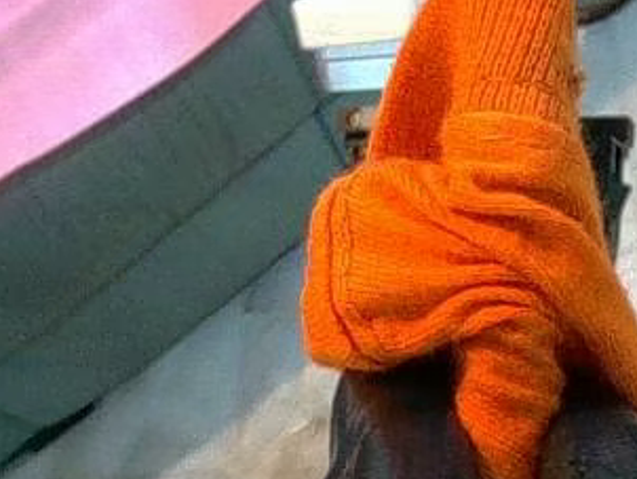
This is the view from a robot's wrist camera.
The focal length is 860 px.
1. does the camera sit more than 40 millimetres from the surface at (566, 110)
Yes.
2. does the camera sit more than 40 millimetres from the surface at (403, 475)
Yes.
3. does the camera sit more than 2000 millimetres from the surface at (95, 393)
No.
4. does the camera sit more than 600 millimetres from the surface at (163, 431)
Yes.
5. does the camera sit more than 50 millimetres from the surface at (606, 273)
Yes.
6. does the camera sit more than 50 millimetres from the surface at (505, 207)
Yes.
